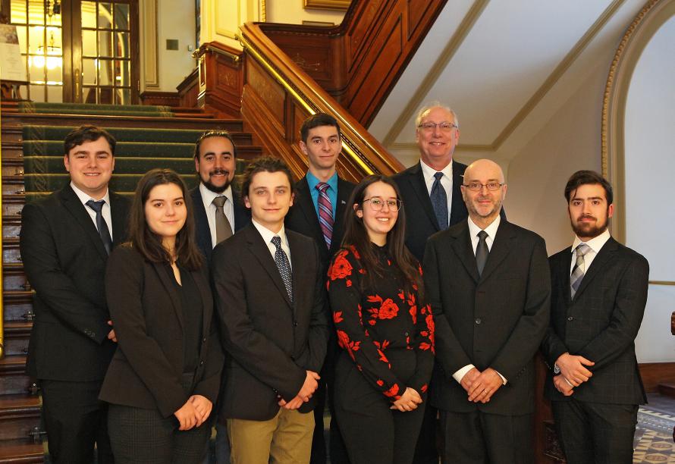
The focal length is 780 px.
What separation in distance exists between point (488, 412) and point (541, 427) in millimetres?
403

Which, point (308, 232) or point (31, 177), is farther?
point (31, 177)

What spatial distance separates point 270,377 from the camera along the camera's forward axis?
2.60 meters

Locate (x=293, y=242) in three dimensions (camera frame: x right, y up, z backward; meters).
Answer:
(-0.16, -0.04, -2.84)

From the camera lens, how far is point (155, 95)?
1043cm

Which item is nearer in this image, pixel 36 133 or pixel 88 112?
pixel 36 133

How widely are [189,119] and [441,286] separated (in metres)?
3.97

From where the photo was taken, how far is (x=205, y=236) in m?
3.22

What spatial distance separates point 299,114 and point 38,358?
3082 mm

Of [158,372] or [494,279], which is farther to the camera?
[494,279]

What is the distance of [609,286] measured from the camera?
9.43 feet

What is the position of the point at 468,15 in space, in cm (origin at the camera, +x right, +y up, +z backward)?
(89, 147, -527)

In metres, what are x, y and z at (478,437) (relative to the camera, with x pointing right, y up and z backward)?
(0.52, -0.76, -2.86)

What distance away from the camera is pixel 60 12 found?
10617 millimetres

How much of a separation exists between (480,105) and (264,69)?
5.71 feet

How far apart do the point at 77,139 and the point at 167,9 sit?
8.41 m

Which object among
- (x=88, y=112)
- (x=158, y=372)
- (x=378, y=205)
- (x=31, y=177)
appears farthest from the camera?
(x=88, y=112)

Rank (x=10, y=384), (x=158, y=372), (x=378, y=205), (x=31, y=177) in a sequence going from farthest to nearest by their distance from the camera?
1. (x=31, y=177)
2. (x=10, y=384)
3. (x=378, y=205)
4. (x=158, y=372)

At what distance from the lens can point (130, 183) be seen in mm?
5090

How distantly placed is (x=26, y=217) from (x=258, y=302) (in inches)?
35.5

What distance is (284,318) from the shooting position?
2.69m

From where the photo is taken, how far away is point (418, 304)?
2.83m

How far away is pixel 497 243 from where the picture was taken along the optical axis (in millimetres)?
2938
